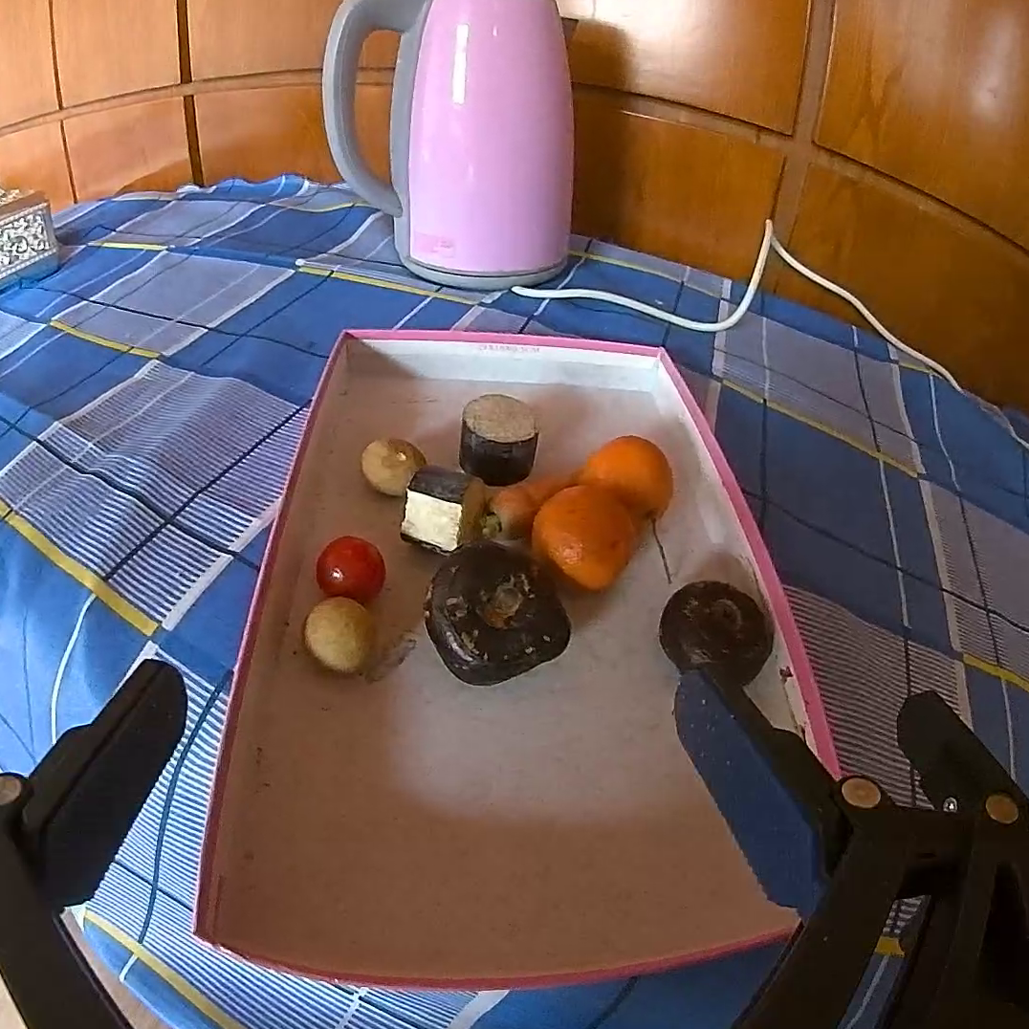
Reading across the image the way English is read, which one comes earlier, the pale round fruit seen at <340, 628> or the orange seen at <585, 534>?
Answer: The pale round fruit.
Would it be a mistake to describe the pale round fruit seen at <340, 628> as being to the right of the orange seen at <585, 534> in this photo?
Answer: Yes.
